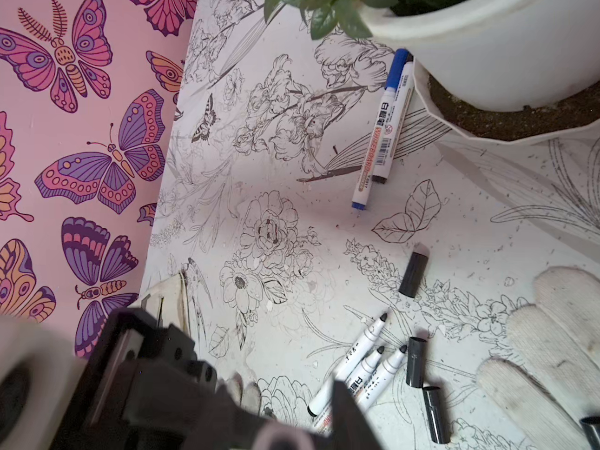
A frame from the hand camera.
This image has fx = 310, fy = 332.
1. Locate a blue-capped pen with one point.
(381, 135)
